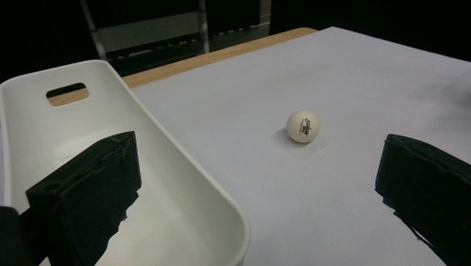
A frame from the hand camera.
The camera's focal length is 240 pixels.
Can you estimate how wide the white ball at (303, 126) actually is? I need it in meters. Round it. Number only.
0.04

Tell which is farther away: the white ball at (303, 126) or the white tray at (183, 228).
white ball

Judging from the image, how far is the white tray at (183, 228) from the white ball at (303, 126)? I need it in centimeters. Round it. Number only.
17

